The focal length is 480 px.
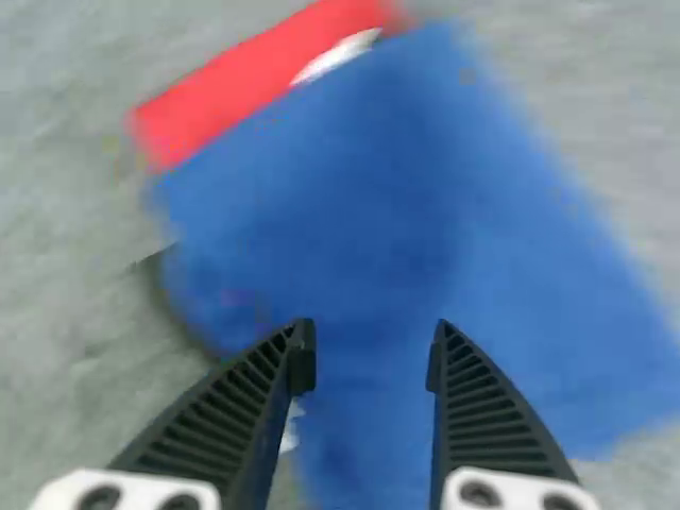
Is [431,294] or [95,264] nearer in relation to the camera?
[431,294]

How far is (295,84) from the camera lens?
0.224 metres

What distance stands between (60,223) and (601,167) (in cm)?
27.9

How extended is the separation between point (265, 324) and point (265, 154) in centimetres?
5.8

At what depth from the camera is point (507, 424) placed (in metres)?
0.091

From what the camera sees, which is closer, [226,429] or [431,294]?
[226,429]

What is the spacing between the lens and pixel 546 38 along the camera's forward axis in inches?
10.71

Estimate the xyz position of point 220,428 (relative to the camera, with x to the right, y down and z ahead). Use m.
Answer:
(-0.024, 0.032, 0.090)

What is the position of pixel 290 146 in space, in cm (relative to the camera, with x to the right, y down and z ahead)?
(-2.0, -3.7, 16.3)

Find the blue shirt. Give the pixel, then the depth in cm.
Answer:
[425, 213], 18.5 cm

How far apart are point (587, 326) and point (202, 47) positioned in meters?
0.221

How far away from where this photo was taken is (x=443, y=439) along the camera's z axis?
8.9cm

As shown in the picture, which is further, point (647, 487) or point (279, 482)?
point (647, 487)

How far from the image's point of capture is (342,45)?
221 millimetres

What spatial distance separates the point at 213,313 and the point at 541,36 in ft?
0.781

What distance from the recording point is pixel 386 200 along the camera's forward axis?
17.9cm

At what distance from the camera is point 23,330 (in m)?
0.214

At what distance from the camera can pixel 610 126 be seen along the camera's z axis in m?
0.272
